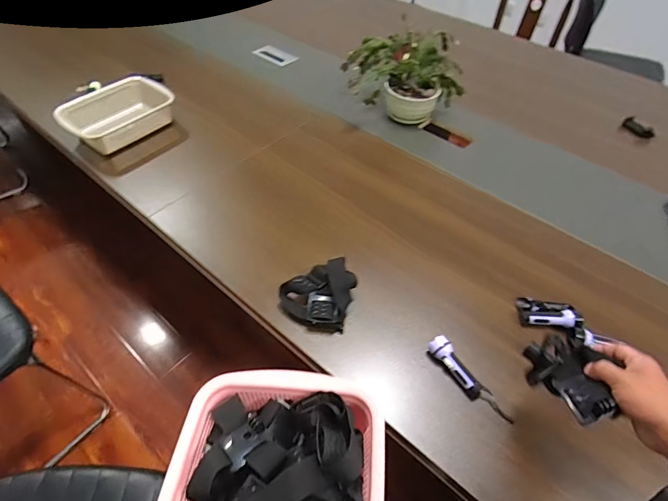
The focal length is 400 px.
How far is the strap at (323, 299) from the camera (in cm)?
75.0
